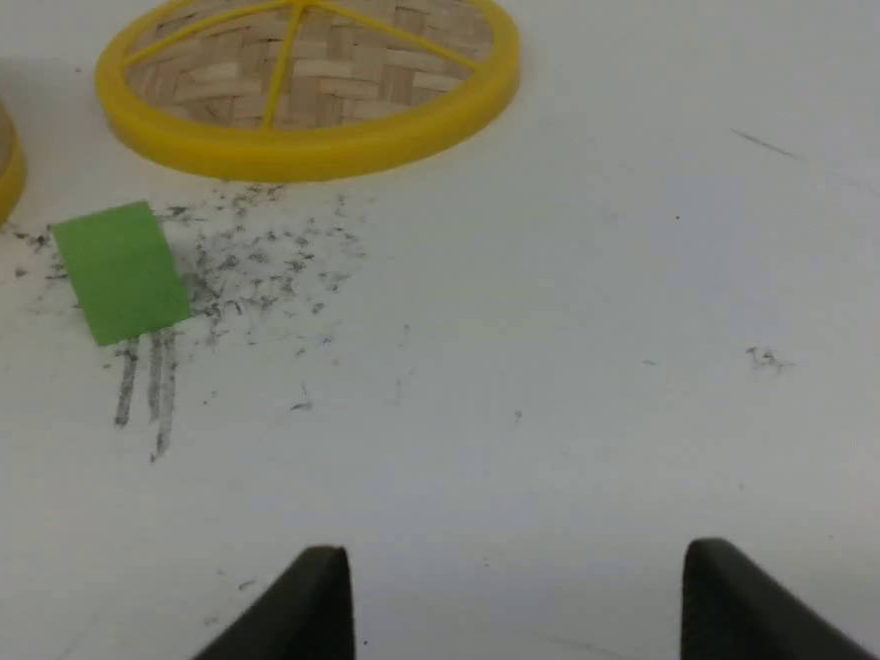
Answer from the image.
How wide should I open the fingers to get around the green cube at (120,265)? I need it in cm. Approx. 3.5 centimeters
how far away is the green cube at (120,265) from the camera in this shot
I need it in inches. Approx. 12.5 inches
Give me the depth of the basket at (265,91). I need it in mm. Approx. 426 millimeters
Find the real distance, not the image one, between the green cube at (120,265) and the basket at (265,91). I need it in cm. Approx. 14.6 centimeters
